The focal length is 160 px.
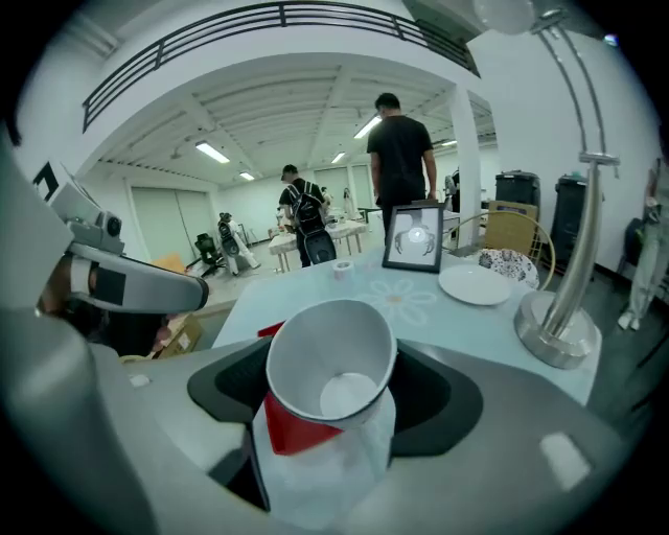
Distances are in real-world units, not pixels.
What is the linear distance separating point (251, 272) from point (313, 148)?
11.241 ft

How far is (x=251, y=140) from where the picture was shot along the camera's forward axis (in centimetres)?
259.3

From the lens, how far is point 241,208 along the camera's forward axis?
4697mm

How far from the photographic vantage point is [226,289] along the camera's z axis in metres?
2.614

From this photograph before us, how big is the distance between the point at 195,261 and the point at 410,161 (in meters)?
5.275

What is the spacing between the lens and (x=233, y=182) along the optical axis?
171.82 inches

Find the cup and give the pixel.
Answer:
(329,365)

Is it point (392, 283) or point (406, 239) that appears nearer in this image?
point (392, 283)

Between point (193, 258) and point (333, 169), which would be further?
point (333, 169)

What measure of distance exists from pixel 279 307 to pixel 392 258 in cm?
30.7

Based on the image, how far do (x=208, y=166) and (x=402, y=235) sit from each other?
4907mm

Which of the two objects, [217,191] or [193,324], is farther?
[217,191]

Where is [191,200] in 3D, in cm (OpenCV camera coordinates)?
(-426.8, -191.4, 363.5)

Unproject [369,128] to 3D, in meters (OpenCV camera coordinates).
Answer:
(0.698, -2.626, 2.474)

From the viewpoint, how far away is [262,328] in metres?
0.276

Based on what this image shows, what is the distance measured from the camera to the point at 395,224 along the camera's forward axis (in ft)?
1.428

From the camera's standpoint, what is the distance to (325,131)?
9.192 ft

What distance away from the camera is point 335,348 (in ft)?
0.347
